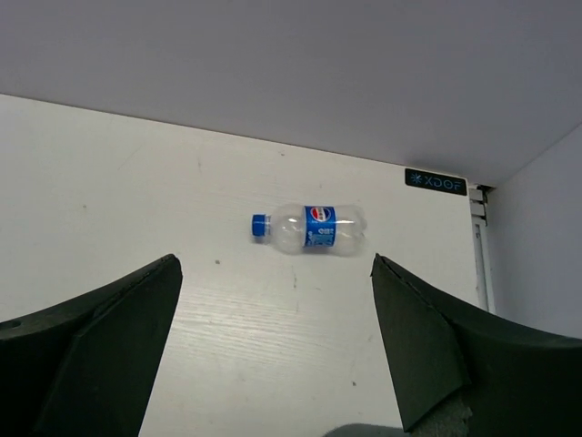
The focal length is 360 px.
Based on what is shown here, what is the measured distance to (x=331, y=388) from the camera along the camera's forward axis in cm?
45.0

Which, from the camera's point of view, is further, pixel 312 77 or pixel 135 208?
pixel 135 208

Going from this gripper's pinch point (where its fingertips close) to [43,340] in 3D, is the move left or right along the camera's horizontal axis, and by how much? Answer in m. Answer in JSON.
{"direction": "left", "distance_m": 0.042}

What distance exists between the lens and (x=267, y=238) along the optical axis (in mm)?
519

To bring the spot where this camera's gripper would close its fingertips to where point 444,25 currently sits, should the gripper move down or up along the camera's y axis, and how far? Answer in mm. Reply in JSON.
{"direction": "up", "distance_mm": 226}

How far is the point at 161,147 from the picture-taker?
55.5cm

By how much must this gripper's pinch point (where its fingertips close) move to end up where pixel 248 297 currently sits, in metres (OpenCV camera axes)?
(-0.051, 0.082, 0.333)

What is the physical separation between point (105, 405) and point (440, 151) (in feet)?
1.865

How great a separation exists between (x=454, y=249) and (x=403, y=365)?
0.495 metres

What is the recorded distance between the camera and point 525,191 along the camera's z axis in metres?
0.549

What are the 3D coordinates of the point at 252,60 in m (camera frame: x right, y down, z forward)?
(-0.049, -0.205, 0.445)

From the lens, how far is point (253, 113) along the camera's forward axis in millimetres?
532

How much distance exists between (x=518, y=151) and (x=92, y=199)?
635mm

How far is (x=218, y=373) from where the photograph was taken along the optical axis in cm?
44.0

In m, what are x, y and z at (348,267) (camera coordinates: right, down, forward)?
(0.083, 0.063, 0.518)

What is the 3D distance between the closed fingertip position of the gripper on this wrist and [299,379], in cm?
35.0

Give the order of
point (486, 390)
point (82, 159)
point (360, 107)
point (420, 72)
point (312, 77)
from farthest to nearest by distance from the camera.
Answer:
point (82, 159), point (360, 107), point (312, 77), point (420, 72), point (486, 390)

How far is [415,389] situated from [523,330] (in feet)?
0.118

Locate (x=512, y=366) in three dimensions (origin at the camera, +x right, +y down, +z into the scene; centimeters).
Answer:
(3.4, 2.2, 5.5)

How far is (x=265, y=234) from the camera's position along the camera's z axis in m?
0.493

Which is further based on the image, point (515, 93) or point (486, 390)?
point (515, 93)

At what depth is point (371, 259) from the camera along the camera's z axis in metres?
0.526

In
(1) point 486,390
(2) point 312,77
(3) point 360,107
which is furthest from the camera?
(3) point 360,107

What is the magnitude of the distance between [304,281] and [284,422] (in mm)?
177

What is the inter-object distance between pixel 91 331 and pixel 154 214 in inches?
17.90

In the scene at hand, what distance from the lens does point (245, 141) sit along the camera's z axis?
1.902 feet
